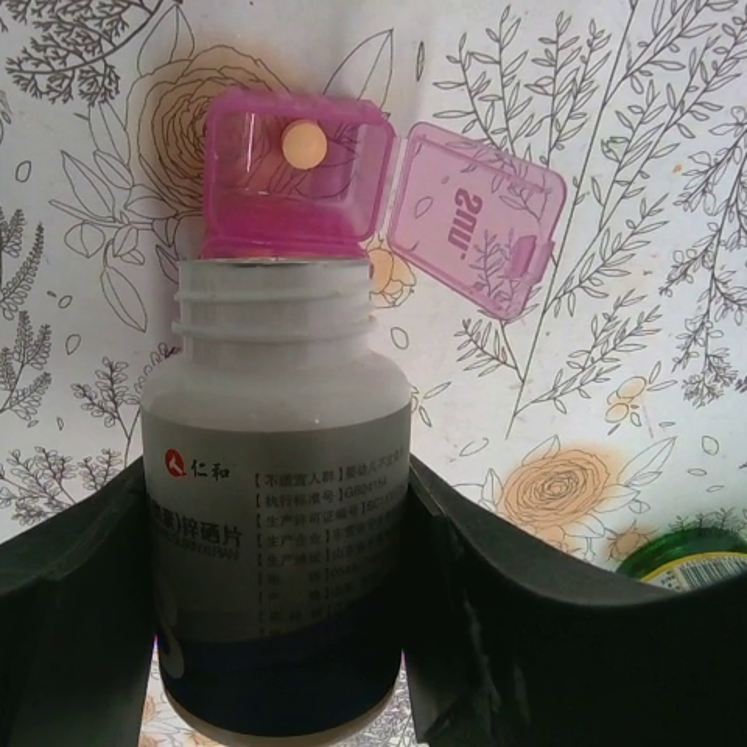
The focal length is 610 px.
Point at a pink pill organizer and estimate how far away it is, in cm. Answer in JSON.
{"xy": [475, 210], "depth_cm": 11.3}
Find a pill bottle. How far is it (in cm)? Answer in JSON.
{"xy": [277, 420], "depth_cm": 9.2}
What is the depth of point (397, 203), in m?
0.131
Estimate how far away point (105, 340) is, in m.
0.170
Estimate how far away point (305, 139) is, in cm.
13.5
